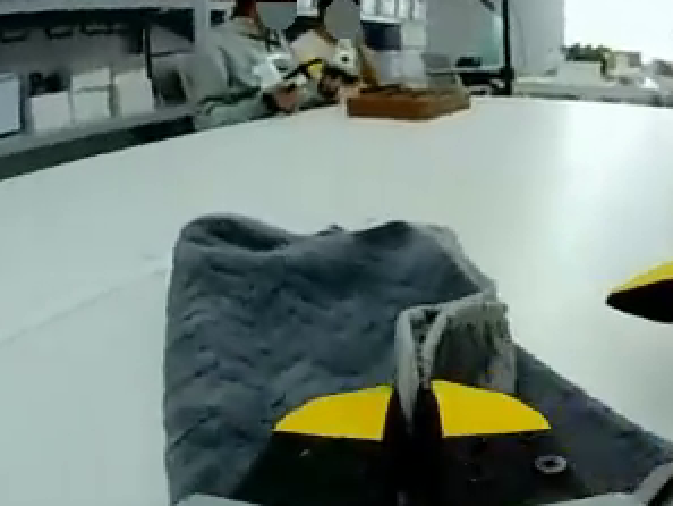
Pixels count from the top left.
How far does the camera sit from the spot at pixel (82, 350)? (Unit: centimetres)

28.4 cm

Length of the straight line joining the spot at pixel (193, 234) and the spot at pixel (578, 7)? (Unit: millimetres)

6300 mm

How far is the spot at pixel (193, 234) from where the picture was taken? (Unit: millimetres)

344 mm

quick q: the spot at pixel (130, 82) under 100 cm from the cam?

no

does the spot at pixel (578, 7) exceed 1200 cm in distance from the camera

no

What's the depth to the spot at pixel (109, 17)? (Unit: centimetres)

239.5 cm

